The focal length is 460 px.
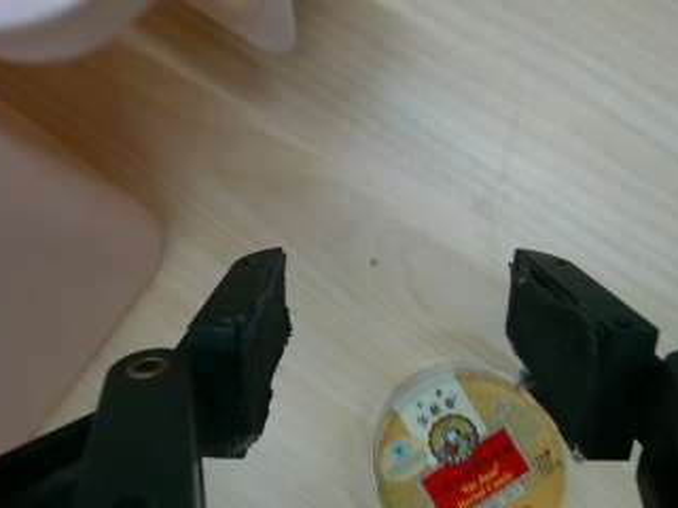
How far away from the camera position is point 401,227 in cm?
19.7

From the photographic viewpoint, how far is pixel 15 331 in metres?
0.166

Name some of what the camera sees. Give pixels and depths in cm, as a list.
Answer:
- tin (471, 439): 16.4 cm

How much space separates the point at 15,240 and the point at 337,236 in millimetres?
114

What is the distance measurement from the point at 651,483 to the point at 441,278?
131mm

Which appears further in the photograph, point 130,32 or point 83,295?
point 130,32

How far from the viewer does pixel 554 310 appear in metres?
0.083

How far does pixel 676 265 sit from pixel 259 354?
193 mm

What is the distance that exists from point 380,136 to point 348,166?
0.019 metres

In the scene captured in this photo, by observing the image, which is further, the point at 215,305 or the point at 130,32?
the point at 130,32

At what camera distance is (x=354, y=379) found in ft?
0.627

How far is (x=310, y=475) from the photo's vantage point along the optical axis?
7.39 inches

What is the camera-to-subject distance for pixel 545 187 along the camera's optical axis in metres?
0.196

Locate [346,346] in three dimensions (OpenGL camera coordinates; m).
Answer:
(0.003, -0.039, -0.193)

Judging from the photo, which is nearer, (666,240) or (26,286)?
(26,286)

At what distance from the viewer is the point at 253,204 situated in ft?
0.660

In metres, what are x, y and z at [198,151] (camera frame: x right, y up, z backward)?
(-0.062, 0.045, -0.205)

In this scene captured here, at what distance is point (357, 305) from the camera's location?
0.194 meters
